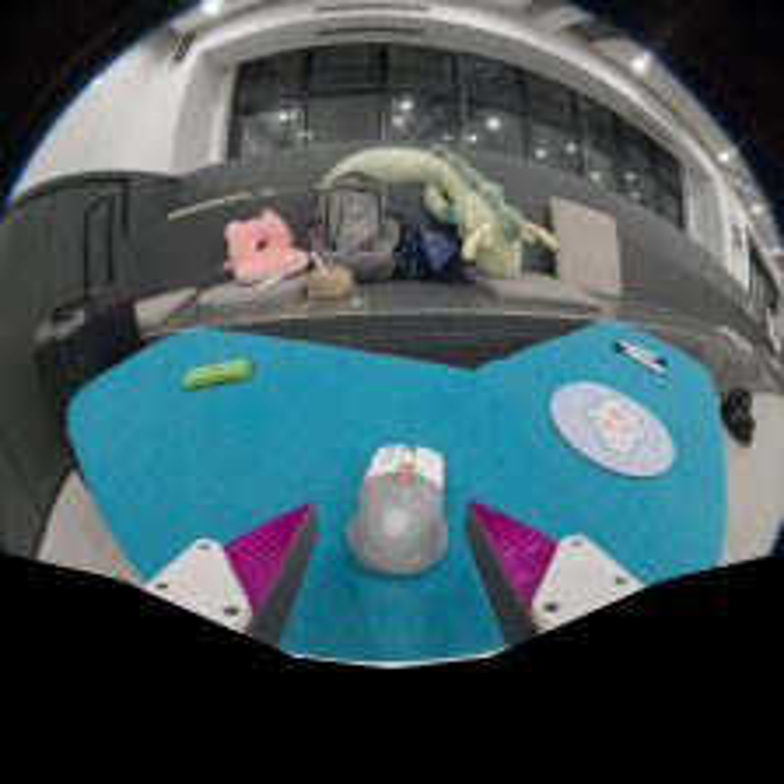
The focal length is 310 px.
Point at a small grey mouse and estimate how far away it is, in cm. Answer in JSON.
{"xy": [397, 526], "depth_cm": 18.3}
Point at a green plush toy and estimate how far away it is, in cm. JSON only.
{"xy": [495, 232], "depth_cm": 90.0}
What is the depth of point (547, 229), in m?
1.188
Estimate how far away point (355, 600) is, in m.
0.164
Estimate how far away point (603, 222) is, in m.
1.117
